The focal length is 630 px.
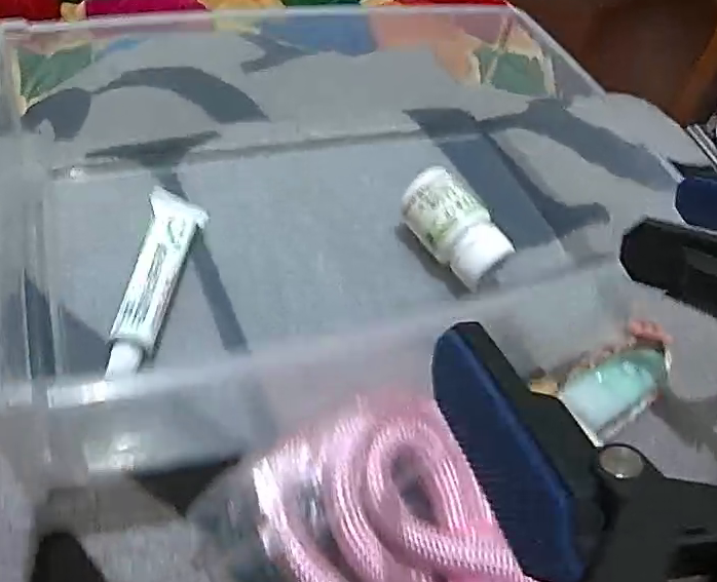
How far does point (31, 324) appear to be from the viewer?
205mm

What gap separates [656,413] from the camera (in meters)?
0.255

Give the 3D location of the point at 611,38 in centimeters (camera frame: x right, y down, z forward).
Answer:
(90.9, -79.3, 192.2)

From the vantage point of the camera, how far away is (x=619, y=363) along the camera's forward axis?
0.248 m

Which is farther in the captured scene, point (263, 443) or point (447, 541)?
point (263, 443)

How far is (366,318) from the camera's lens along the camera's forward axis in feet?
0.823

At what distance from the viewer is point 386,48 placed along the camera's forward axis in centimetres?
27.9

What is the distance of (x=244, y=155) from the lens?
11.31 inches

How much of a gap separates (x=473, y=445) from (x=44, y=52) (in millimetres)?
209

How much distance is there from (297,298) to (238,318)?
0.084 feet

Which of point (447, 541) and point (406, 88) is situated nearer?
point (447, 541)

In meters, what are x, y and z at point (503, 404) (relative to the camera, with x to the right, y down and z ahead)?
(0.023, 0.018, 0.095)

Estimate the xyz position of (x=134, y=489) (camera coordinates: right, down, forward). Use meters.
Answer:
(-0.068, 0.066, 0.188)

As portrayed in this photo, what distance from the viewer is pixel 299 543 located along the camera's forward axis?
6.14 inches

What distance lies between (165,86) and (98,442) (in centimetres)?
15.8

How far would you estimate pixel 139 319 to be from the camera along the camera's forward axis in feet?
0.690

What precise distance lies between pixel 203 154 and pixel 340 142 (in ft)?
0.229

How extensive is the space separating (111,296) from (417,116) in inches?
7.42

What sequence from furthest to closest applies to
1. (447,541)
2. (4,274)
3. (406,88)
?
(406,88)
(447,541)
(4,274)

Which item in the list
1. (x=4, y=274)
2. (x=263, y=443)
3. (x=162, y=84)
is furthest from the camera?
(x=162, y=84)

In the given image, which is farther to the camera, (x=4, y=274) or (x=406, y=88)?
(x=406, y=88)

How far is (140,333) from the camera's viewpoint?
208 mm

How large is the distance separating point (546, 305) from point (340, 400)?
0.228ft
